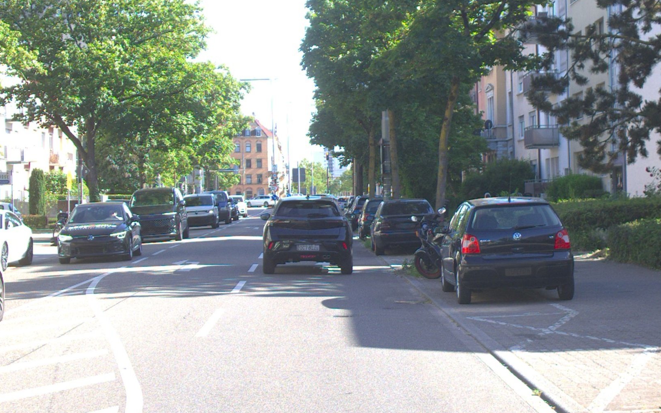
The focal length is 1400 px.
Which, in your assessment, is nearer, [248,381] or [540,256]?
[248,381]

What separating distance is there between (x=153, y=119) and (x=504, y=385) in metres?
44.0

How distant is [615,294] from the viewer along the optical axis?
19793mm

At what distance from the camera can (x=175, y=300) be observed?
2016 cm

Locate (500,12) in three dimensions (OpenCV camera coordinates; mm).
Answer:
(3534, -4008, 29099)

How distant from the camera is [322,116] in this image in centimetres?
7103

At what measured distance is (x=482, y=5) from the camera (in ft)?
84.7

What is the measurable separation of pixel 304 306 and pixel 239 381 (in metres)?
7.75

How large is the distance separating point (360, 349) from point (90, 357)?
2.71m

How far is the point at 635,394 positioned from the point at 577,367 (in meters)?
1.77

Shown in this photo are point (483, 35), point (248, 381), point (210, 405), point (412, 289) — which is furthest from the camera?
point (483, 35)

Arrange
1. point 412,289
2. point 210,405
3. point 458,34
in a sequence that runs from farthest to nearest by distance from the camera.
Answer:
point 458,34
point 412,289
point 210,405

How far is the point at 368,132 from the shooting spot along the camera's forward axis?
67155 mm

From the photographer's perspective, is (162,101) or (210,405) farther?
(162,101)

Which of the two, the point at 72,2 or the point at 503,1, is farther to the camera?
the point at 72,2

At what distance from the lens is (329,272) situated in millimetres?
27554

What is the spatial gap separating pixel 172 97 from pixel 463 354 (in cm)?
4341

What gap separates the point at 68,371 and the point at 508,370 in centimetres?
387

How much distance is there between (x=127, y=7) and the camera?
5378cm

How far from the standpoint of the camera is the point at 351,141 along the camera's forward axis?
7034 cm

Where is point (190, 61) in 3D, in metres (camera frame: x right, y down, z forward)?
(-5.36, -5.50, 53.46)

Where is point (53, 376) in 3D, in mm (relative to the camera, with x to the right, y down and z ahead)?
(-2346, 1430, 11852)

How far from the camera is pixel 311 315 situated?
708 inches
